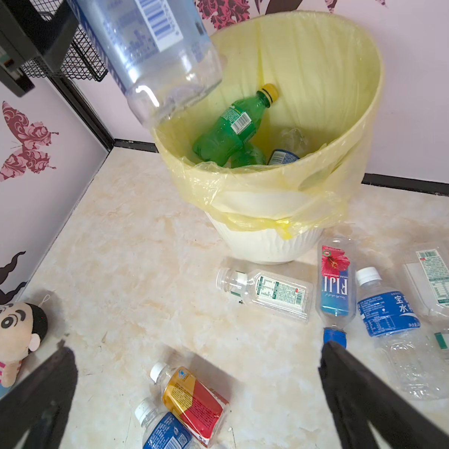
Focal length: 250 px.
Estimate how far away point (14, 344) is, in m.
0.497
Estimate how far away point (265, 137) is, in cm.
49.5
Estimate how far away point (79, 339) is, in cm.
53.8
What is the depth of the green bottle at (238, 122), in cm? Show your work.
True span ≈ 5.9 cm
Edge pixels: (225, 110), (252, 136)
Apparent span = sqrt((252 - 225)^2 + (136 - 110)^2) = 37 px
Depth = focal length * true span / apparent span = 250 * 5.9 / 37 = 39.9 cm
